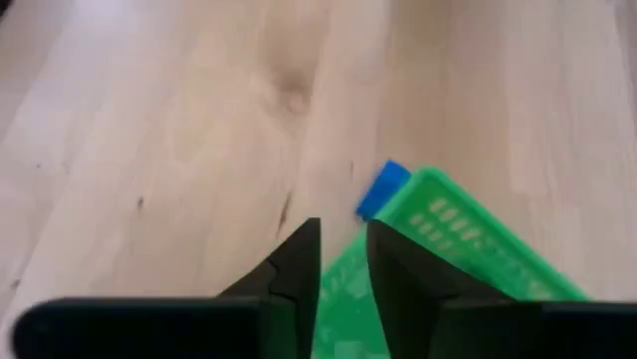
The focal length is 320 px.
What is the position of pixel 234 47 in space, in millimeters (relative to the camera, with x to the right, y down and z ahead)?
(-60, -96, 232)

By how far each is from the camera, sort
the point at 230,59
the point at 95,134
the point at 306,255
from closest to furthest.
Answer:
1. the point at 306,255
2. the point at 95,134
3. the point at 230,59

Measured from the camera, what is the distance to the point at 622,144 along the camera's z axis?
22.8 centimetres

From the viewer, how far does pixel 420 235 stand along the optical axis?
16.9 cm

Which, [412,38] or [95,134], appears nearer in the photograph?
[95,134]

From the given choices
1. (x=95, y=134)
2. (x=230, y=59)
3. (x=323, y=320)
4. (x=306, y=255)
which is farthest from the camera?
(x=230, y=59)

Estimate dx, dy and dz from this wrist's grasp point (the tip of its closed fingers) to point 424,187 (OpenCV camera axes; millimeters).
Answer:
(39, -15, 40)

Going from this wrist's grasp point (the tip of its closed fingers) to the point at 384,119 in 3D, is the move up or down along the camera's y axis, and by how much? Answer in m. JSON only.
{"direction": "up", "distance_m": 0.061}

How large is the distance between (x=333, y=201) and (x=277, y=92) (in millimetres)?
86

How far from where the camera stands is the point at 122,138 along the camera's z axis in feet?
0.674

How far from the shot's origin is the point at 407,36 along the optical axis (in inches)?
9.66

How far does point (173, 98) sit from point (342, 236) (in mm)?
145

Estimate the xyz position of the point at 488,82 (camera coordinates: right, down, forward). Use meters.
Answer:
(0.126, -0.073, 0.237)

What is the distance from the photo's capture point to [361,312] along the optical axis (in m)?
0.179

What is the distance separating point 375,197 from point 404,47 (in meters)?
0.128

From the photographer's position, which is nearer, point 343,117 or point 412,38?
point 343,117

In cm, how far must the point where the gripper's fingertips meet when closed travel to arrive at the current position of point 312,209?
9.1

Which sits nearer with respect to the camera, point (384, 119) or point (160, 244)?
point (160, 244)

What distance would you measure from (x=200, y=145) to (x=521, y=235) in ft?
0.697

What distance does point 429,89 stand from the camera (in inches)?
9.13

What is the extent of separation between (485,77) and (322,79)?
121mm

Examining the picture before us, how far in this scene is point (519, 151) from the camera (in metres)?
0.221

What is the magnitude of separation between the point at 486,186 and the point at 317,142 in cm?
11.5

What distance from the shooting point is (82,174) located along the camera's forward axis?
0.196 meters

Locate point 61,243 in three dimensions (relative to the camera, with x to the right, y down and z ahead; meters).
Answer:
(-0.147, 0.036, 0.183)

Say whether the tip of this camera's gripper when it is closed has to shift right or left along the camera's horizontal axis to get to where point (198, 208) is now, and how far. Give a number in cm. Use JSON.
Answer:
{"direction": "left", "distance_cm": 8.3}

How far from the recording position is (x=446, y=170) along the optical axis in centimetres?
21.3
